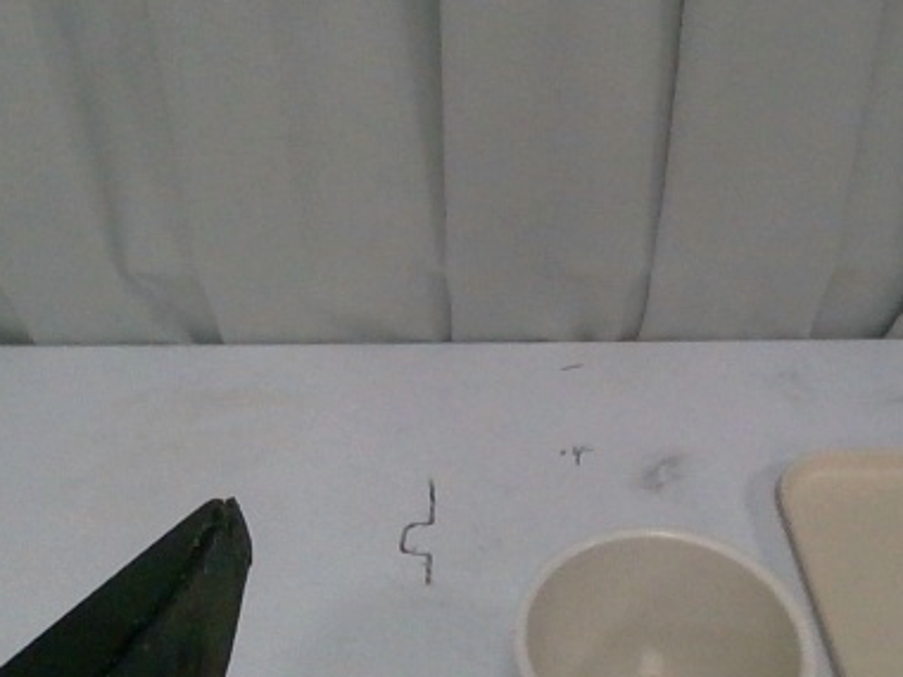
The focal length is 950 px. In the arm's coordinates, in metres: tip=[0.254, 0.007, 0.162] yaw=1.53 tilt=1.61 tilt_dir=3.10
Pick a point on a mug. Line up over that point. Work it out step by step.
Mug: at (666, 661)
Where the gripper would land: below the image
Error right in the image ≈ 0.054 m
Error up in the image ≈ 0.192 m
Image right, in the arm's axes = (cos(yaw), sin(yaw)) = (cos(1.53), sin(1.53)) = (0.041, 0.999)
Image up, in the arm's axes = (-sin(yaw), cos(yaw)) = (-0.999, 0.041)
Move = error right · image right + error up · image up = 0.054 · (0.041, 0.999) + 0.192 · (-0.999, 0.041) = (-0.190, 0.062) m
Target = tip + move = (0.254, 0.007) + (-0.190, 0.062) = (0.064, 0.069) m
Distance to move = √((-0.190)² + 0.062²) = 0.200 m
Lined up before moving (within 0.02 m)? 0.200 ≥ 0.02, so no
